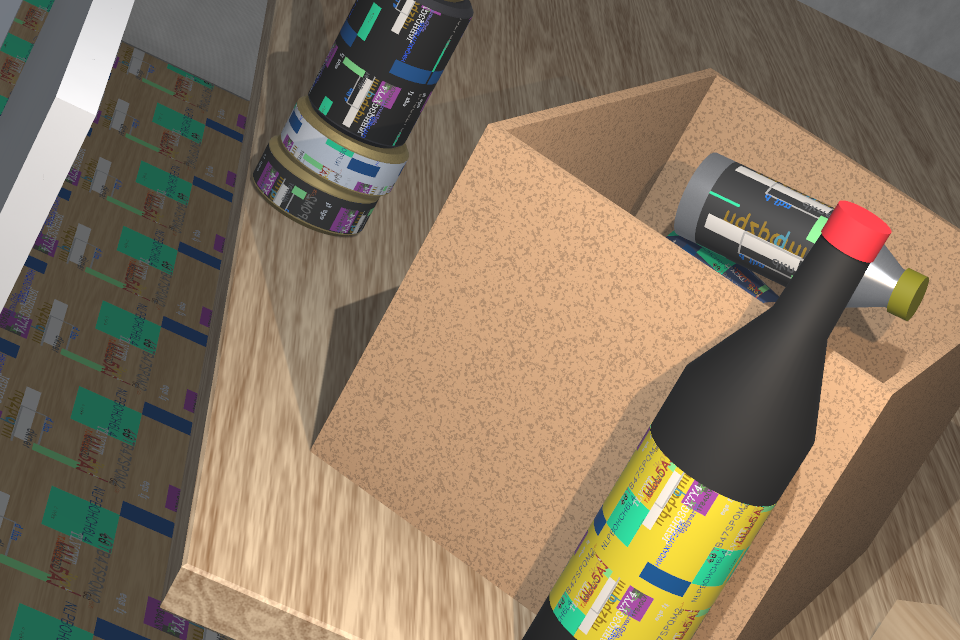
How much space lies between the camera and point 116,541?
309.3 centimetres

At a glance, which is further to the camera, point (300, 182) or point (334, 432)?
point (300, 182)

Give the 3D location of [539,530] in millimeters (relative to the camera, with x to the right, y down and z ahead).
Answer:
(33, 115, 1437)

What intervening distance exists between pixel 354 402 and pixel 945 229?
450 mm

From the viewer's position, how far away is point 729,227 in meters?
1.613

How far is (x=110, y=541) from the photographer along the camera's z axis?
10.127 ft

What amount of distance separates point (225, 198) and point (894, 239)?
2565mm

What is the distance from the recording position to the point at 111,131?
13.763 feet

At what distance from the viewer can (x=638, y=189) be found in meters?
1.746

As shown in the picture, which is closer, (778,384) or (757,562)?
(778,384)

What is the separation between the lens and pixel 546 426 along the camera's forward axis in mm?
1425

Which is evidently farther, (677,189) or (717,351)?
(677,189)

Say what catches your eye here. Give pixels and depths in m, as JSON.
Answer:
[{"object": "can", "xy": [340, 155], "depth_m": 1.751}]

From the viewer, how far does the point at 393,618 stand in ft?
4.477

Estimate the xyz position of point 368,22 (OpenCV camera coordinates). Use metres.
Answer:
(-0.074, -0.197, 1.732)

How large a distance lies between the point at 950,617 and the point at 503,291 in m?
0.394

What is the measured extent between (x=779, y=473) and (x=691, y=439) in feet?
0.158

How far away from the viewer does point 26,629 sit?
111.80 inches
